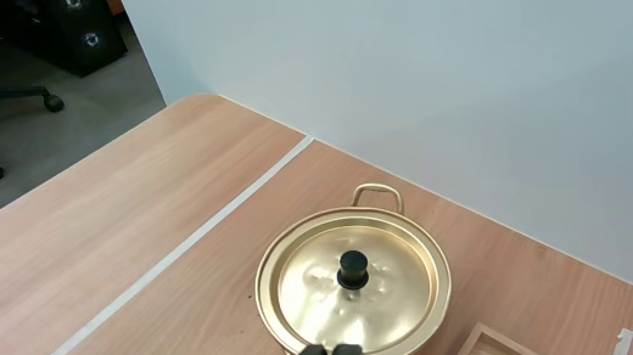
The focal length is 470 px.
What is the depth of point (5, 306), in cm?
47.0
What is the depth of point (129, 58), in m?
2.087
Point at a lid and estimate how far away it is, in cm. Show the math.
Position in the image: (356, 275)
Edge pixels: (274, 336), (434, 241)
Span in the image = √((434 - 274)² + (336 - 241)²) = 186 px
True span ≈ 16.6 cm
Distance from the camera = focal length × true span / span in the image = 470 × 16.6 / 186 = 41.9 cm
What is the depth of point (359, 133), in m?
0.594
